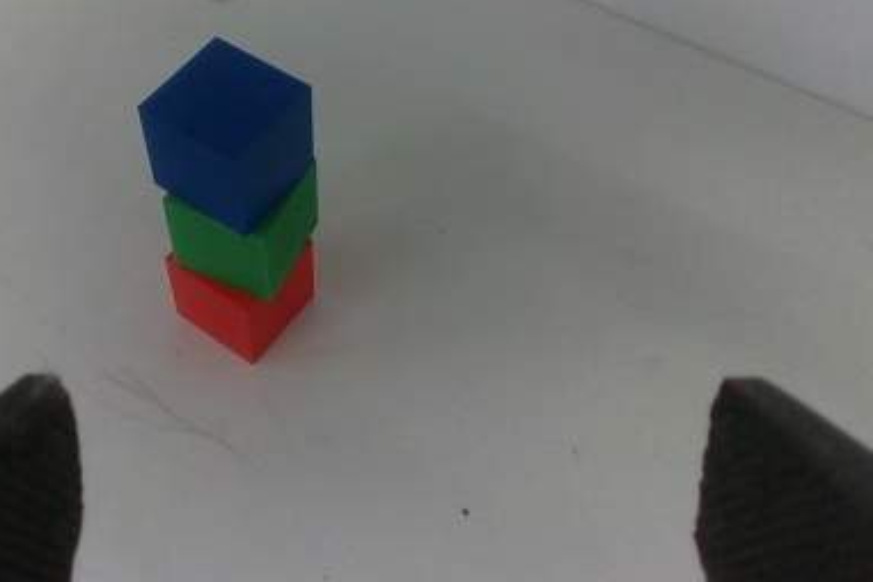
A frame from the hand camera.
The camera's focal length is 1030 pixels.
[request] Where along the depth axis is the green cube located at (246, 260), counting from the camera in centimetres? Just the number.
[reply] 44.6
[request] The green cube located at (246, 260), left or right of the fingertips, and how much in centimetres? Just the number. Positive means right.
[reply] -4.7
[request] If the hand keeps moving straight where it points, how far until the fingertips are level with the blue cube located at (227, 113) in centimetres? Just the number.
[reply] 28.6
